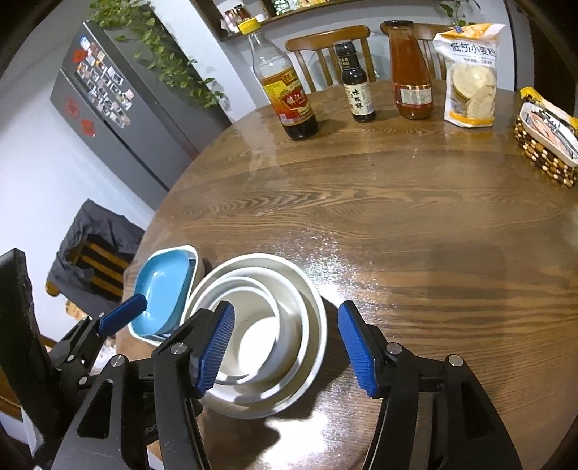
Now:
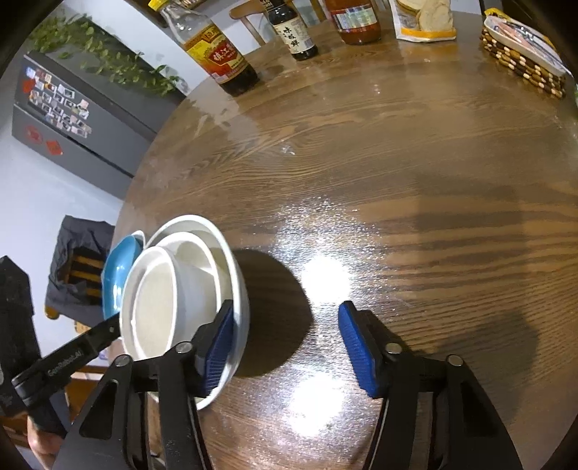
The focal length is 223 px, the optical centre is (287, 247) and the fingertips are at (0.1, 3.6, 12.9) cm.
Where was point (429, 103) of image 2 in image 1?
[461, 193]
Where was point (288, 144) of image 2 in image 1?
[346, 206]
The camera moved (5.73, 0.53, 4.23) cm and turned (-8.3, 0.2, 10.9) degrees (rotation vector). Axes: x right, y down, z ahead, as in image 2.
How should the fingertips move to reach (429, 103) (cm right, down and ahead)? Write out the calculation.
Same point in image 1: (461, 193)
Lens distortion: too large to triangulate
Depth ~ 14.7 cm
Right of the camera ~ 13.6 cm
Down from the camera ~ -13.7 cm
From the fingertips = (right, down, depth) - fingertips = (13.6, -13.7, 14.7) - (0.1, 3.6, 12.9) = (13.5, -17.3, 1.8) cm
Would closing now pinch that exact spot? no
